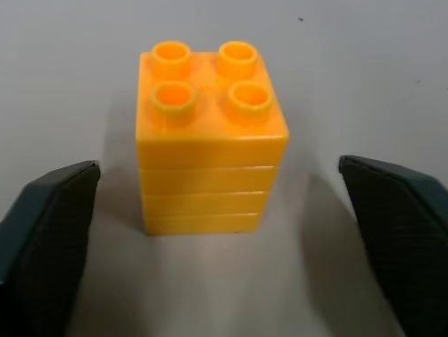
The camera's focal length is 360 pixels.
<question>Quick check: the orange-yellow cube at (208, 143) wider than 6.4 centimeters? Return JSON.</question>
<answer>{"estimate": false}</answer>
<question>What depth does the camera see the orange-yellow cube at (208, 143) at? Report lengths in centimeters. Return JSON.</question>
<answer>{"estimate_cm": 7.4}</answer>
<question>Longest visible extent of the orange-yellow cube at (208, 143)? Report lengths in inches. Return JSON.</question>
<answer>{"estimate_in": 1.9}</answer>
